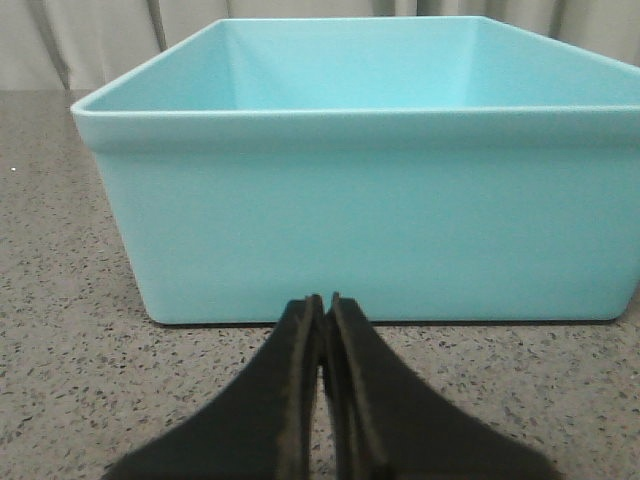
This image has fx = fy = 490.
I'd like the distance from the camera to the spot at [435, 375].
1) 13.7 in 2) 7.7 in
2
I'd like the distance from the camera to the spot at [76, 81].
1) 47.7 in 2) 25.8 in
2
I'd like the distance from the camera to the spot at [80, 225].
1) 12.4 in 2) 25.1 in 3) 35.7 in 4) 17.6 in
1
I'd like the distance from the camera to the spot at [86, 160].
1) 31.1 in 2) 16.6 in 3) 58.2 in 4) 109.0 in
2
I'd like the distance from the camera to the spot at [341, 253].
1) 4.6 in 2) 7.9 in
2
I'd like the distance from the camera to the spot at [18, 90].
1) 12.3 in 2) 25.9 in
2
